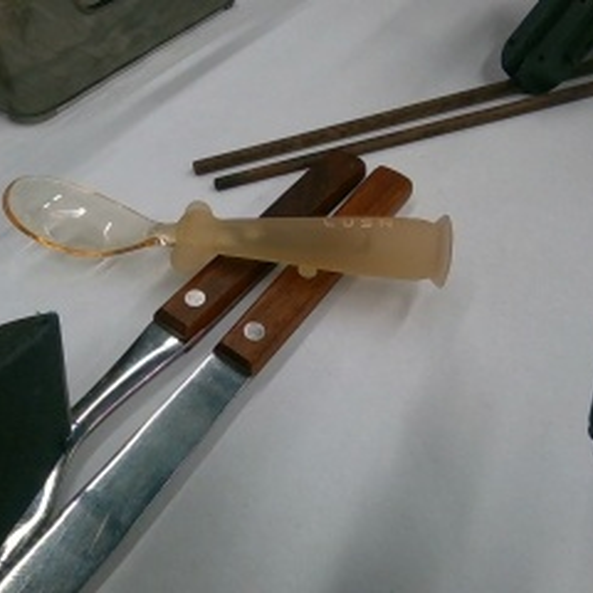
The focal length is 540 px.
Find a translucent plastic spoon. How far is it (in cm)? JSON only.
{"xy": [67, 216], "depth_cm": 16.1}
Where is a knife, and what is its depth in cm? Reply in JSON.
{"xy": [58, 564], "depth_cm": 11.3}
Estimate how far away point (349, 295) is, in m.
0.168
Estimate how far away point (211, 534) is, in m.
0.121
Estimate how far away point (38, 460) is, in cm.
7.6
